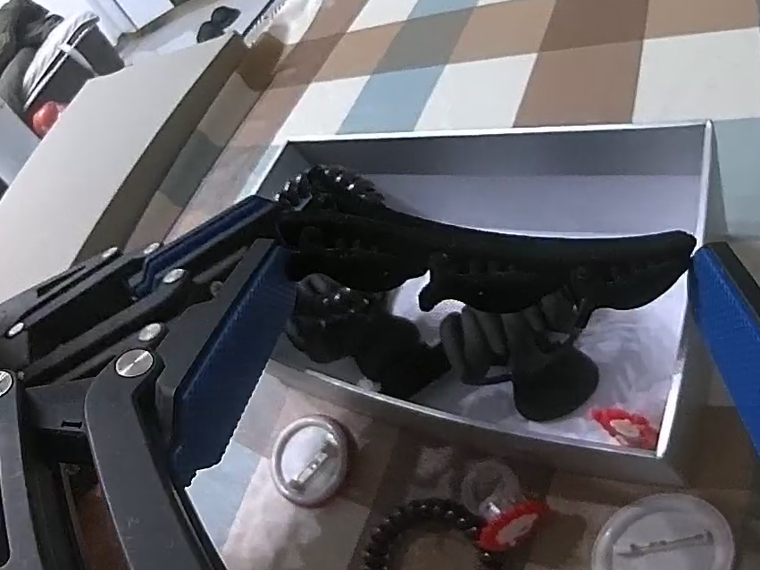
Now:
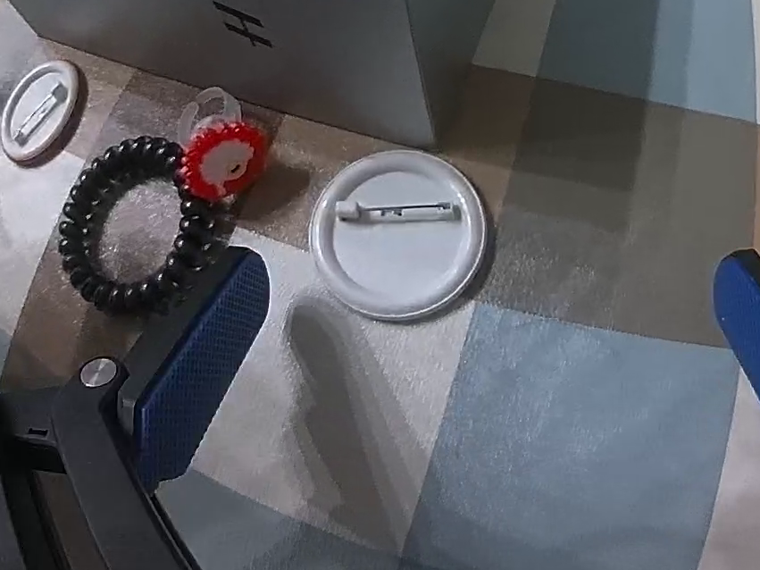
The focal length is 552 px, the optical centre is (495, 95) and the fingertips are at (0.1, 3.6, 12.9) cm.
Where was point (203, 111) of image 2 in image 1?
[481, 478]
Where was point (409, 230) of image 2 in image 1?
[673, 553]
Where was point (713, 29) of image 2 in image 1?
out of view
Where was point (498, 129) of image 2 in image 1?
[735, 458]
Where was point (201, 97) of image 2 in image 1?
[477, 466]
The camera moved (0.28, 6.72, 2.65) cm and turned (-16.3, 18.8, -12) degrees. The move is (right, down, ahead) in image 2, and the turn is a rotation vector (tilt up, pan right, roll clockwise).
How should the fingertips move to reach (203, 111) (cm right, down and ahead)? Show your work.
In image 1: (481, 478)
Lens distortion: too large to triangulate
Depth by eye ≈ 13.8 cm
Right of the camera ≈ -8.1 cm
Down from the camera ≈ 0.4 cm
Offset = (right, down, depth) - fingertips = (-8.1, 0.4, 13.8) - (0.1, 3.6, 12.9) = (-8.2, -3.2, 0.9) cm
If I closed now, would that point be between the fingertips? no
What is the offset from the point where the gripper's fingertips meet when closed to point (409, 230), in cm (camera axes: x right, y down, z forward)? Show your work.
In image 1: (673, 553)
Lens distortion: too large to triangulate
Depth by eye ≈ 12.5 cm
Right of the camera = (x - centre x) · depth / focal length = (409 - 495) · 12.5 / 552 = -1.9 cm
Down from the camera = (y - centre y) · depth / focal length = (230 - 95) · 12.5 / 552 = 3.1 cm
Offset = (right, down, depth) - fingertips = (-1.9, 3.1, 12.5) - (0.1, 3.6, 12.9) = (-2.0, -0.5, -0.4) cm
If I closed now, would that point be between the fingertips? maybe
